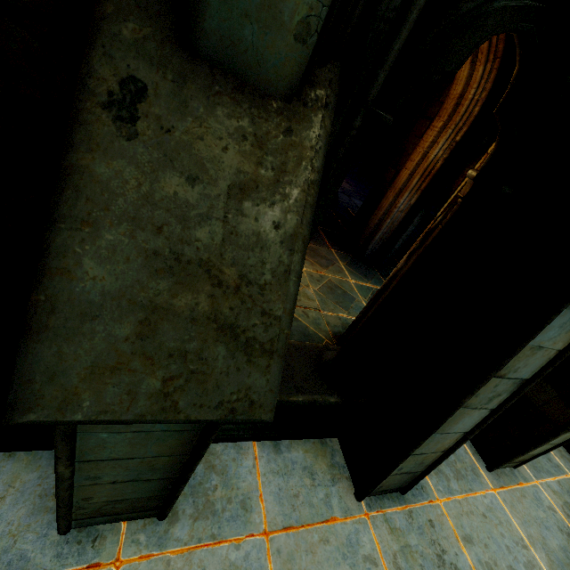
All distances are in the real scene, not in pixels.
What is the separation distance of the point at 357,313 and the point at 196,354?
163 inches

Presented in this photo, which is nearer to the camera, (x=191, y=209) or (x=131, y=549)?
(x=191, y=209)

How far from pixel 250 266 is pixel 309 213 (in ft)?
0.99

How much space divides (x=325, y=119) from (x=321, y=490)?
329 cm

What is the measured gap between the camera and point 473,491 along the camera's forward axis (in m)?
3.70

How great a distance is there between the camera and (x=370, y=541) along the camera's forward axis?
274 centimetres

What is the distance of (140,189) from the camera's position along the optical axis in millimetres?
817

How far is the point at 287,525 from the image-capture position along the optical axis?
2547 millimetres

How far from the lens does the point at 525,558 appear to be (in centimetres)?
327

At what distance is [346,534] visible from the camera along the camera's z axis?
269cm

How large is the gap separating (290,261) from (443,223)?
1.63m

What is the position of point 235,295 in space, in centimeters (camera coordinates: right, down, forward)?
(-16, 3, 95)

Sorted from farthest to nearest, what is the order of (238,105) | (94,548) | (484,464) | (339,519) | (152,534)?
1. (484,464)
2. (339,519)
3. (152,534)
4. (94,548)
5. (238,105)

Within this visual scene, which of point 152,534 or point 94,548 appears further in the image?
point 152,534

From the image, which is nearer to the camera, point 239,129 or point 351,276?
point 239,129

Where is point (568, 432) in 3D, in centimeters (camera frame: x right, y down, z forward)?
(341, 177, 343)

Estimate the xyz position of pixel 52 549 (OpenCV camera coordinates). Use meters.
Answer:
(-1.54, 1.76, 1.90)

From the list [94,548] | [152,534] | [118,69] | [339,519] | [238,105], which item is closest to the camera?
[118,69]

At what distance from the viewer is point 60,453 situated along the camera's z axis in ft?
4.19

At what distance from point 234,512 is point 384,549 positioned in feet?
4.99

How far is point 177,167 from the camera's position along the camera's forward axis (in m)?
0.85

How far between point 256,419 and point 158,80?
1110 mm

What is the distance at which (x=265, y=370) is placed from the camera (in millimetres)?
1012
